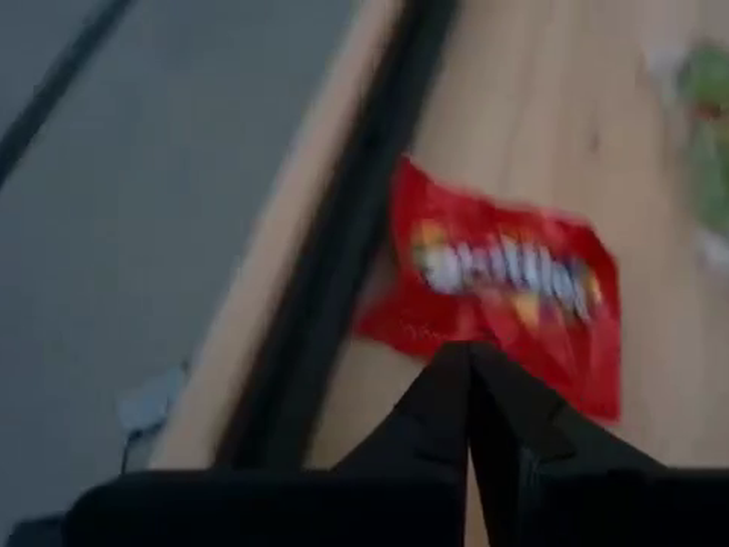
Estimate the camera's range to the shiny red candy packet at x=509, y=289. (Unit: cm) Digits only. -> 13.9
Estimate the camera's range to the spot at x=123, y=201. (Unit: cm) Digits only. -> 109.2
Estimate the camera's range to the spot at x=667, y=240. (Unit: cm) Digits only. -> 15.5
